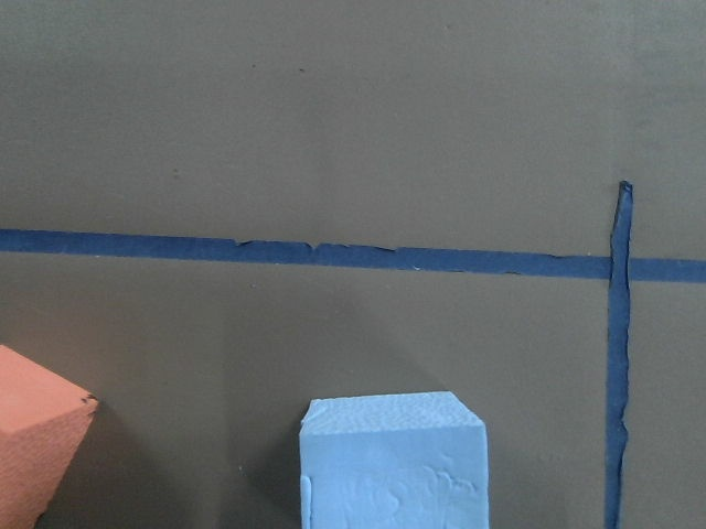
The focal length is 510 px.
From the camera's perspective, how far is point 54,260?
223 millimetres

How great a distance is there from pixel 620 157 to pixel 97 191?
0.23 meters

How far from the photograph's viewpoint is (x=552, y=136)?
22.4 cm

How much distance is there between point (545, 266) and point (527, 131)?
5.9 cm

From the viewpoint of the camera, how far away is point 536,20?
0.742 feet

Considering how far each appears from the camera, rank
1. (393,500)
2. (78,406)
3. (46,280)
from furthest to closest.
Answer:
(46,280), (78,406), (393,500)

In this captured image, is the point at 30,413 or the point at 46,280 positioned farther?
the point at 46,280

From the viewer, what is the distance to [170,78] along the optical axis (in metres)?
0.23

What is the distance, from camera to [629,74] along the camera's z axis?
0.23 meters

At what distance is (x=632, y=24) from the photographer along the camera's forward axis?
0.23 m

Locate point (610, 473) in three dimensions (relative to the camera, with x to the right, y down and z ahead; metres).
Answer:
(0.109, 0.088, 0.218)

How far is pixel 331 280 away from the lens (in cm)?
22.1

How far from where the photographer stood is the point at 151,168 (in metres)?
0.22

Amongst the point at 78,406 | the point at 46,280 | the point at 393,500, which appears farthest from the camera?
the point at 46,280

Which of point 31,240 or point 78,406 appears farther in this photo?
point 31,240

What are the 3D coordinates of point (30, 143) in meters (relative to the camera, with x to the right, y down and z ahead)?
(-0.142, -0.054, 0.225)

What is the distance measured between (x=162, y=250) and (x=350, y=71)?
0.372 ft

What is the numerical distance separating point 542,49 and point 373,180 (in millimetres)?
95

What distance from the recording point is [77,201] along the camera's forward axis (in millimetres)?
223

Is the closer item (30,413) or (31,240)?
(30,413)

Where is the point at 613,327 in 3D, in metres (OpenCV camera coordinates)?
(0.112, 0.026, 0.220)

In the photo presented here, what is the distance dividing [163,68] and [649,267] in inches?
8.99

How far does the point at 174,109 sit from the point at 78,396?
12.7 centimetres
